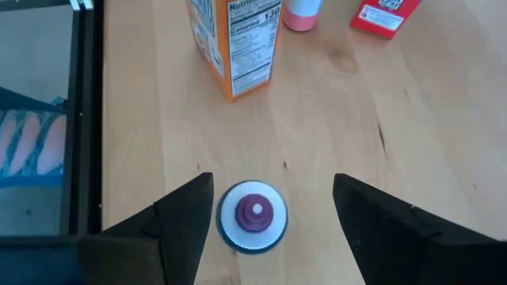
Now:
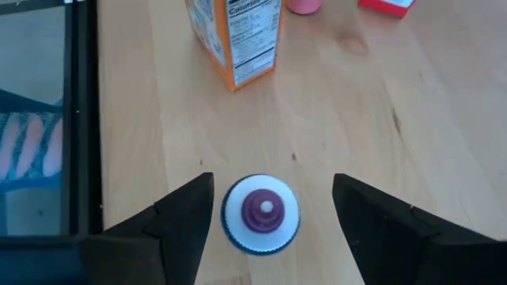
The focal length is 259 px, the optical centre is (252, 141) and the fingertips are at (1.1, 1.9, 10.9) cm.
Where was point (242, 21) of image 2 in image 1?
[242, 39]
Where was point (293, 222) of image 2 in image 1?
[281, 223]
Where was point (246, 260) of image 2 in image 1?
[236, 259]
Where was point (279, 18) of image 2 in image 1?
[275, 37]
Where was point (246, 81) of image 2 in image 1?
[243, 93]
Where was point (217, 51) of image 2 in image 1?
[217, 64]
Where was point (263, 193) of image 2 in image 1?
[255, 197]
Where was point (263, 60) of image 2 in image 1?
[259, 74]
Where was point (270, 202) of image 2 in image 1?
[261, 205]
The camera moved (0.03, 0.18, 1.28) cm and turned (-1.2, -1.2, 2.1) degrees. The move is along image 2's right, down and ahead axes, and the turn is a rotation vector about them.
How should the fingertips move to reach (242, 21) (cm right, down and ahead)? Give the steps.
Match in image 1: (242, 39)
Lens distortion: small
Corrected for the turn = (242, 39) rotated by (1.2, 1.2, -2.1) degrees = (244, 33)
Parallax in y = 33 - 21 = 12 px
Pixels from centre = 33 - 141 = -108 px
Depth = (focal length * move down - pixels from centre * move ahead) / parallax = (259 * 0.18 - (-108) * 1.28) / 12 = (46.62 - (-138.24)) / 12 = 184.86 / 12 = 15.4 cm
Right of the camera = (x - centre x) * depth / focal length = (242 - 252) * 15.4 / 259 = -0.6 cm
Down from the camera = (y - centre y) * depth / focal length = (21 - 141) * 15.4 / 259 = -7.1 cm
From the fingertips = (right, down, depth) - fingertips = (-0.6, -7.1, 15.4) - (1.1, 1.9, 10.9) = (-1.7, -9.0, 4.5) cm
Would the fingertips close on that exact spot? no
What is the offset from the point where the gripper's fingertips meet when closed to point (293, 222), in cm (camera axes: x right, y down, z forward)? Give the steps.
Match in image 1: (281, 223)
Lens distortion: small
Corrected for the turn = (281, 223) rotated by (1.2, 1.2, -2.1) degrees = (289, 216)
Parallax in y = 216 - 222 = -6 px, too small to triangulate
Estimated depth ~ 9.4 cm
Right of the camera = (x - centre x) * depth / focal length = (293 - 252) * 9.4 / 259 = 1.5 cm
Down from the camera = (y - centre y) * depth / focal length = (222 - 141) * 9.4 / 259 = 2.9 cm
From the fingertips = (right, down, depth) - fingertips = (1.5, 2.9, 9.4) - (1.1, 1.9, 10.9) = (0.4, 1.0, -1.5) cm
Would the fingertips close on that exact spot? yes
